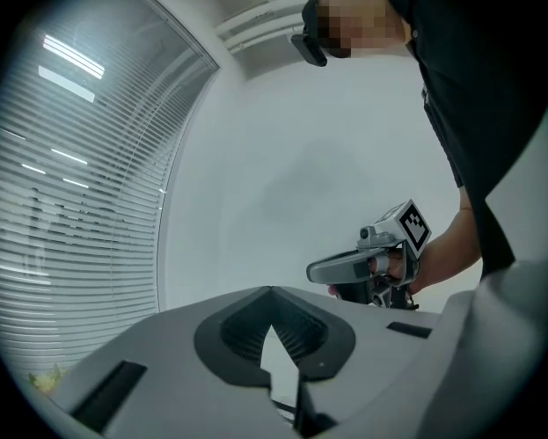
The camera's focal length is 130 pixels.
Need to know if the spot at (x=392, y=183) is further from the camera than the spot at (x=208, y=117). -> No
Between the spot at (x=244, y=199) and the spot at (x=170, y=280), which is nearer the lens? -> Looks like the spot at (x=170, y=280).
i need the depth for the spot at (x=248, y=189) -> The depth is 616 mm.
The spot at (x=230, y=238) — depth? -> 612 mm.
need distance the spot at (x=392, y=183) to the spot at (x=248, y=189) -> approx 616 mm
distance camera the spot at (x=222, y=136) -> About 713 mm.
